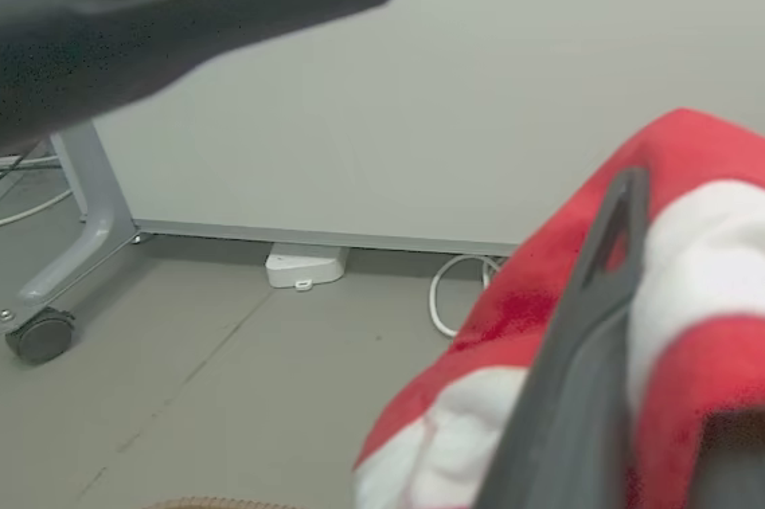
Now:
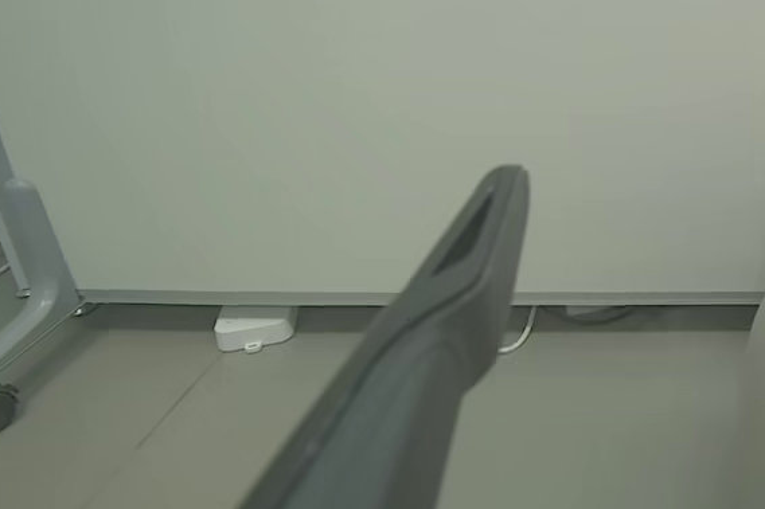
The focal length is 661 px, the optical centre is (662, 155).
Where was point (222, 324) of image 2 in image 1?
[274, 260]
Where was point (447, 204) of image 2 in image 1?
[498, 153]
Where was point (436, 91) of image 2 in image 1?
[490, 33]
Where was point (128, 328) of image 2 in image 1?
[183, 259]
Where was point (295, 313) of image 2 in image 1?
[345, 254]
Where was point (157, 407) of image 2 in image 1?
[208, 342]
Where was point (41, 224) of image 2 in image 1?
[95, 153]
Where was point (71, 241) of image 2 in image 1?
[126, 171]
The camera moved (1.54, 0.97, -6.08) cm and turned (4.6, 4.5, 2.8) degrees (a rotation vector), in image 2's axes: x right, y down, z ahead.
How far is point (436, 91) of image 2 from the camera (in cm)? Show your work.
In image 1: (490, 33)
Lens distortion: small
Without the rotation = (490, 33) rotated by (-4.6, -4.5, -2.8) degrees = (431, 95)
Disparity in x = 431 - 436 = -5 px, too small to triangulate
Depth ≈ 76.0 cm
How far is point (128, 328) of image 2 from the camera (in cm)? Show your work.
In image 1: (183, 259)
Lens distortion: too large to triangulate
Depth ≈ 91.1 cm
